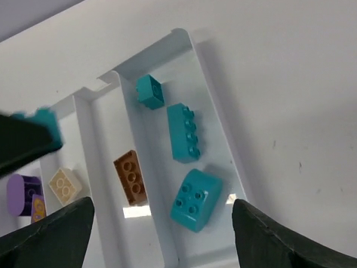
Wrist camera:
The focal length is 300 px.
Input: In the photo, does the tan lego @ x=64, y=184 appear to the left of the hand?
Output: Yes.
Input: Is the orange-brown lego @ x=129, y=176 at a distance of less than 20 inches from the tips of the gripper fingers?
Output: Yes.
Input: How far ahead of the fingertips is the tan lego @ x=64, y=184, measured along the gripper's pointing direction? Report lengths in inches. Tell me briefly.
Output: Around 6.3 inches forward.
